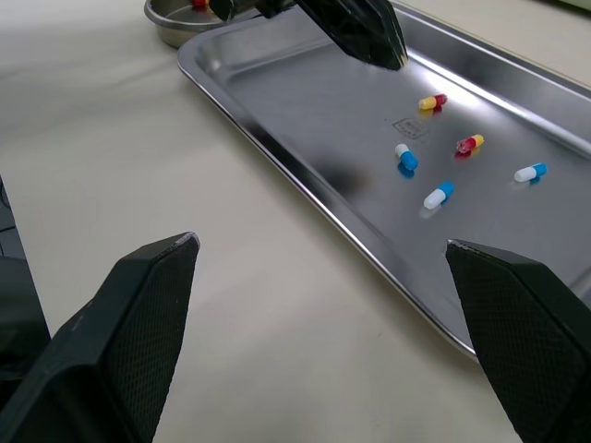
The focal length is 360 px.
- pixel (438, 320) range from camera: 130 millimeters
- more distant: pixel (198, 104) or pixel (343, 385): pixel (198, 104)
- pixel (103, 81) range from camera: 272 millimeters
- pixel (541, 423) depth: 65 millimeters
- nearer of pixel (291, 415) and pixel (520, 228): pixel (291, 415)
